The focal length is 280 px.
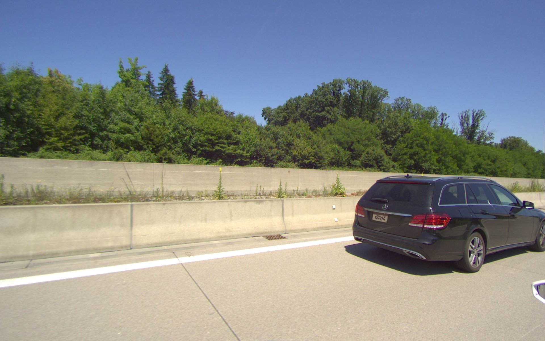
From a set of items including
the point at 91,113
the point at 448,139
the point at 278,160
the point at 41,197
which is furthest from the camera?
the point at 448,139

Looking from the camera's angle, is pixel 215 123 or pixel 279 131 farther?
pixel 279 131

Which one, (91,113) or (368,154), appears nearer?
(91,113)

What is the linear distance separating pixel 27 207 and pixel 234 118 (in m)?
32.3

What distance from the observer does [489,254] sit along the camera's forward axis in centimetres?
478

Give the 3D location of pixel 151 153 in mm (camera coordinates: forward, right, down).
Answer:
(26326, -11607, -1761)

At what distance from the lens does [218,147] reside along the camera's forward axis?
31226mm

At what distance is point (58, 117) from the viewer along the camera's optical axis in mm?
25795

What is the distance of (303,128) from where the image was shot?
39.6 metres

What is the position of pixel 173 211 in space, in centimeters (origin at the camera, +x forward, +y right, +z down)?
(591, -213, 79)

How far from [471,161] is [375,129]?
35.2m

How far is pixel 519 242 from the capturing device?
6447mm

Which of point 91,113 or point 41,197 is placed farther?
point 91,113

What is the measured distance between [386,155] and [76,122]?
43.1m

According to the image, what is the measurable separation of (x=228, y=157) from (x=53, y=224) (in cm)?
2803

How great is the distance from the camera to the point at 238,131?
3636 centimetres

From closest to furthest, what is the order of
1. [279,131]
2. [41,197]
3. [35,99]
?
[41,197], [35,99], [279,131]

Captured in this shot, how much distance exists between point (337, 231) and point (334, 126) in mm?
62234

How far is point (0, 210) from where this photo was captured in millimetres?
4529

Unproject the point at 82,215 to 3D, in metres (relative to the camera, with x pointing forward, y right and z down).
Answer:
(5.09, -3.50, 0.75)

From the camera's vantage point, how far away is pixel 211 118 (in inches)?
1281

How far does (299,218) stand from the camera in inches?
125

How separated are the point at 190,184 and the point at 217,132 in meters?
24.1
